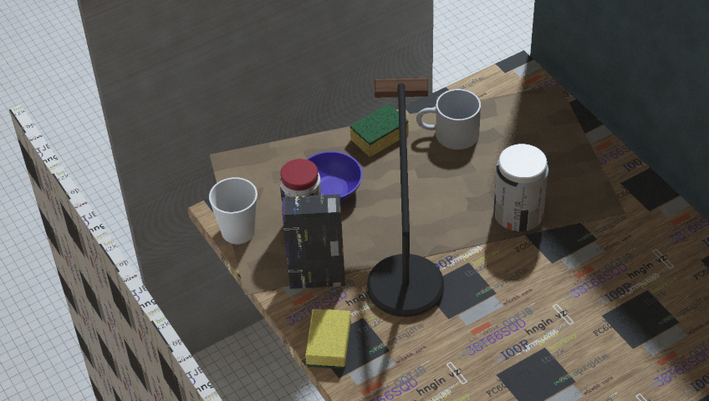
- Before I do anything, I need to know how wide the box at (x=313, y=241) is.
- 0.10 m
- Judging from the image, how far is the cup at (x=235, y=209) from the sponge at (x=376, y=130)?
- 0.31 m
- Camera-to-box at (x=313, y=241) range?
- 2.34 m
